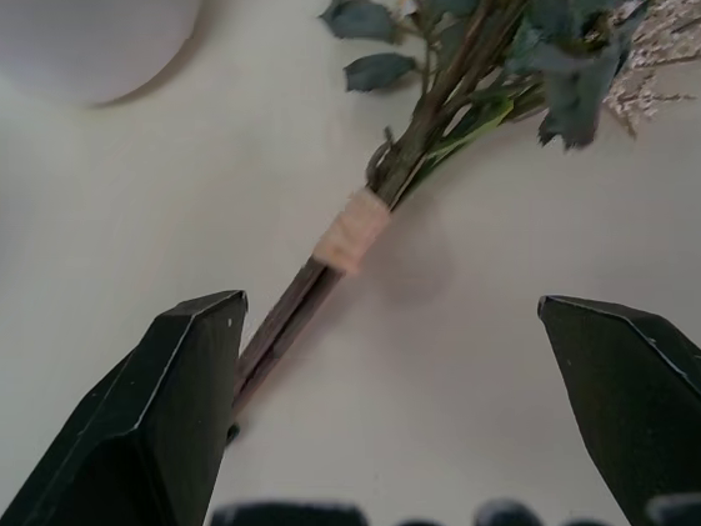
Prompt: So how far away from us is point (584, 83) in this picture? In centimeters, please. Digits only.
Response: 10.9

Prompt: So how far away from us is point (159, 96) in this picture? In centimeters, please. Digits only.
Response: 17.9

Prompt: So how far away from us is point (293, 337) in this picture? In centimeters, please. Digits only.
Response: 15.2

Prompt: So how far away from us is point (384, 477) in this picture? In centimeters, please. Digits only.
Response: 13.7

